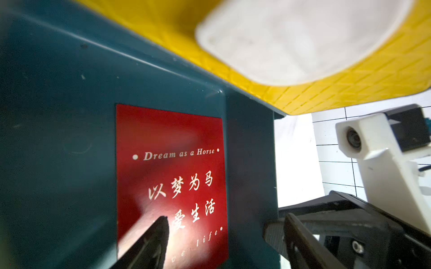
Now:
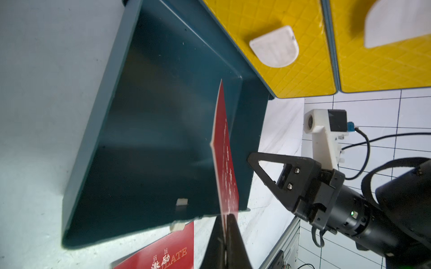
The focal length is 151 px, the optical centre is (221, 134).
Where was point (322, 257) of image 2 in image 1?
hidden
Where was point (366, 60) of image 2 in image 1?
out of view
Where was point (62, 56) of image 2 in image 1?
out of view
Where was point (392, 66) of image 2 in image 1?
out of view
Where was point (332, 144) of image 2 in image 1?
[405, 169]
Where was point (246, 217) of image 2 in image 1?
hidden
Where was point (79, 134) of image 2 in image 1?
out of view
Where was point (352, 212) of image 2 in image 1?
out of view
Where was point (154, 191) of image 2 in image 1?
out of view
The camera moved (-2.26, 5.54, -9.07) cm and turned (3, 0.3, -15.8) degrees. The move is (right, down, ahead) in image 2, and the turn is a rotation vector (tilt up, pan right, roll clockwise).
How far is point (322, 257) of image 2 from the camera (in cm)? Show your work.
Match in image 1: hidden, so can't triangulate
Depth by eye: about 60.9 cm
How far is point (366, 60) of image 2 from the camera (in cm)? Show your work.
Match in image 1: out of view, so can't triangulate
Depth by eye: about 12.1 cm
